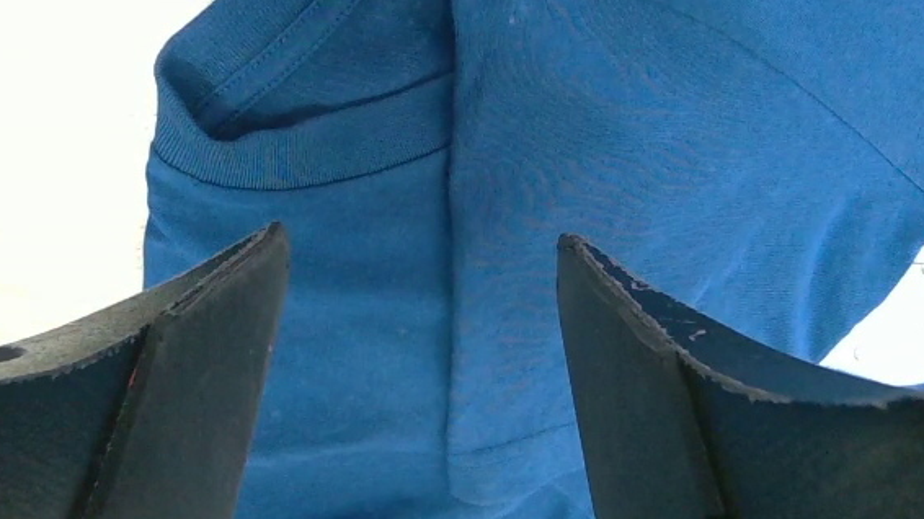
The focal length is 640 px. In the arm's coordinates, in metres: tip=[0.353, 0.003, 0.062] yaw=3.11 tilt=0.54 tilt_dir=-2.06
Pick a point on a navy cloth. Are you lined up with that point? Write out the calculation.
Navy cloth: pixel (684, 56)
Where the gripper would land: (386, 168)
Error right in the image ≈ 0.095 m
Error up in the image ≈ 0.030 m
Image right, in the arm's axes = (cos(yaw), sin(yaw)) = (cos(3.11), sin(3.11)) = (-1.000, 0.032)
Image up, in the arm's axes = (-sin(yaw), cos(yaw)) = (-0.032, -1.000)
Move = error right × image right + error up × image up = 0.095 × (-1.000, 0.032) + 0.030 × (-0.032, -1.000) = (-0.096, -0.027) m
New position = tip + move = (0.353, 0.003) + (-0.096, -0.027) = (0.257, -0.024) m
Length of the move = √((-0.096)² + (-0.027)²) = 0.100 m
Lined up (within 0.02 m)? 0.100 ≥ 0.02, so no
